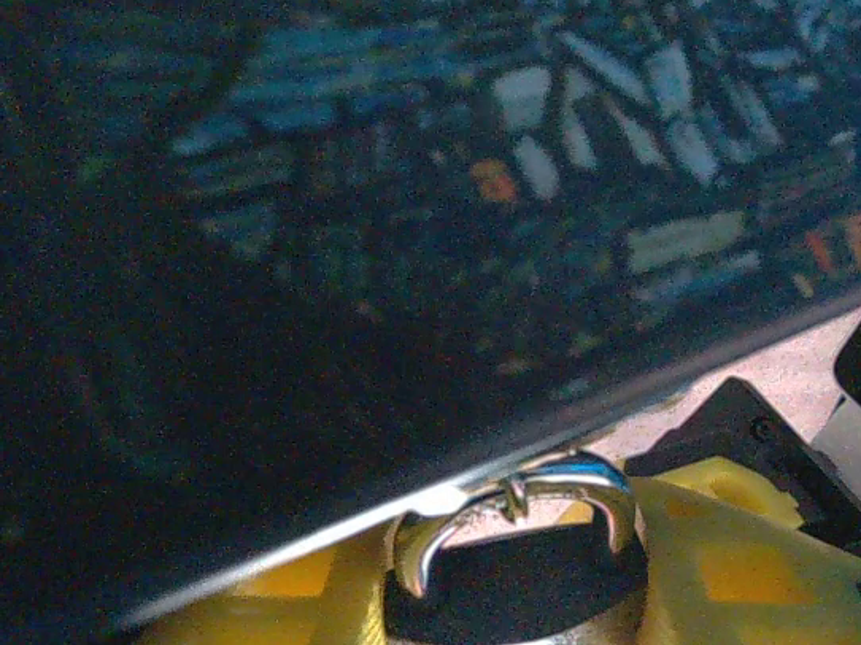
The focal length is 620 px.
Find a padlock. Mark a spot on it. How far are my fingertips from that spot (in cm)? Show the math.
Where the fingertips would meet: pixel (516, 512), depth ≈ 9.3 cm
Padlock: pixel (548, 596), depth ≈ 6.0 cm
Forward = object depth - fingertip depth = 6.0 - 9.3 = -3.3 cm
Right of the fingertips ≈ 0.3 cm
Down from the fingertips ≈ -0.4 cm
Straight-line distance = √(forward² + right² + down²) = √((-3.3)² + 0.3² + (-0.4)²) = 3.3 cm
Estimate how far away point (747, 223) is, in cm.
7.1
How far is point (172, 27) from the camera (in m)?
0.07
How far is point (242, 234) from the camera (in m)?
0.07
